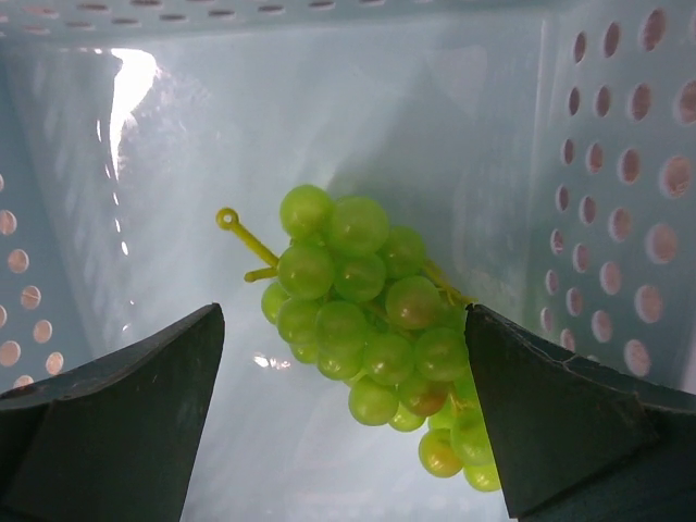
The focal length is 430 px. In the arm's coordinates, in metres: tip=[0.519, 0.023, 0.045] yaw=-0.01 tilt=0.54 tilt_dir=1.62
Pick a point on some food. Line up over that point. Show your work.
Food: at (363, 309)
Going straight down, the gripper lands at: (342, 310)
Gap right in the picture ≈ 0.008 m
Gap up in the picture ≈ 0.005 m
Picture right, in the arm's axes = (cos(yaw), sin(yaw)) = (cos(-0.01), sin(-0.01)) = (1.000, -0.010)
Picture up, in the arm's axes = (-sin(yaw), cos(yaw)) = (0.010, 1.000)
Move = gap right · picture right + gap up · picture up = 0.008 · (1.000, -0.010) + 0.005 · (0.010, 1.000) = (0.008, 0.005) m
New position = tip + move = (0.519, 0.023) + (0.008, 0.005) = (0.527, 0.028) m
Length of the move = √(0.008² + 0.005²) = 0.009 m
Already lined up (within 0.02 m)? 0.009 < 0.02, so yes
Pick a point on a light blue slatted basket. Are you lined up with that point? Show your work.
Light blue slatted basket: at (523, 131)
Going straight down, the gripper lands at: (342, 310)
Gap right in the picture ≈ 0.062 m
Gap up in the picture ≈ 0.060 m
Picture right, in the arm's axes = (cos(yaw), sin(yaw)) = (cos(-0.01), sin(-0.01)) = (1.000, -0.010)
Picture up, in the arm's axes = (-sin(yaw), cos(yaw)) = (0.010, 1.000)
Move = gap right · picture right + gap up · picture up = 0.062 · (1.000, -0.010) + 0.060 · (0.010, 1.000) = (0.063, 0.059) m
New position = tip + move = (0.519, 0.023) + (0.063, 0.059) = (0.582, 0.082) m
Length of the move = √(0.063² + 0.059²) = 0.086 m
Lined up (within 0.02 m)? 0.086 ≥ 0.02, so no
